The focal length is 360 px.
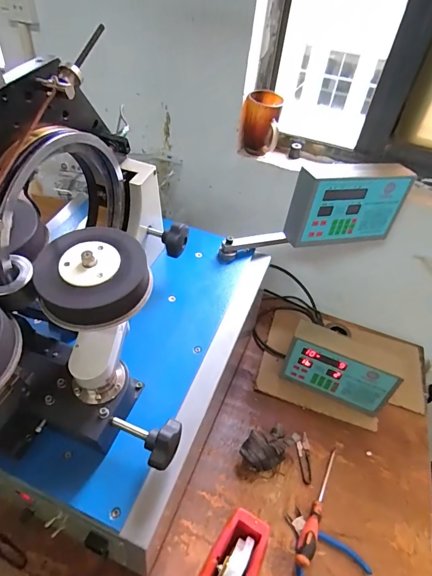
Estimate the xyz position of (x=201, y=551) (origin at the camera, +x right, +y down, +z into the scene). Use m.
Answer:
(-0.025, 0.438, 0.599)

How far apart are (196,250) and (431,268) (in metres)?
0.545

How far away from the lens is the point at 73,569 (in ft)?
1.873

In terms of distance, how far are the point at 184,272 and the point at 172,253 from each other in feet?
0.266

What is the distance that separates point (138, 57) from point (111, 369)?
83.7 cm

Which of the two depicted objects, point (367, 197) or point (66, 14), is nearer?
point (367, 197)

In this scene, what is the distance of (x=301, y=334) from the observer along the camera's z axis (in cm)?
76.2

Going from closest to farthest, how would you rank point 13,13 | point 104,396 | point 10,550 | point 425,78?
point 104,396 < point 10,550 < point 425,78 < point 13,13

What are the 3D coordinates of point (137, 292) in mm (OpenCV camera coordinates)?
(-93, 5, 430)

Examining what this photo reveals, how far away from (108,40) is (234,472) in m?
1.019

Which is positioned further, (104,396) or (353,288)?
(353,288)

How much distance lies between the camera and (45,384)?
0.495 m

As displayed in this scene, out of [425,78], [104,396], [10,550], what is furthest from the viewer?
[425,78]

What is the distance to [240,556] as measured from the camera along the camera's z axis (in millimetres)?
514

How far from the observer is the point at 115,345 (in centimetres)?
49.0

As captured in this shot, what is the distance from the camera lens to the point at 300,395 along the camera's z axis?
824 mm

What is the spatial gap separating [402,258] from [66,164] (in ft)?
2.790

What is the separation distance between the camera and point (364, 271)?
892mm

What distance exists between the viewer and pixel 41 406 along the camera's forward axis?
48.4cm

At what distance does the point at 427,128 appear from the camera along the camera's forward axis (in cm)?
76.1

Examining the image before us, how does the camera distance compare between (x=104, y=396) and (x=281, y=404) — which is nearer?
(x=104, y=396)

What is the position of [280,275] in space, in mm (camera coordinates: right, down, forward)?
(178, -33, 1000)

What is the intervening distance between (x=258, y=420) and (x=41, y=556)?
445mm
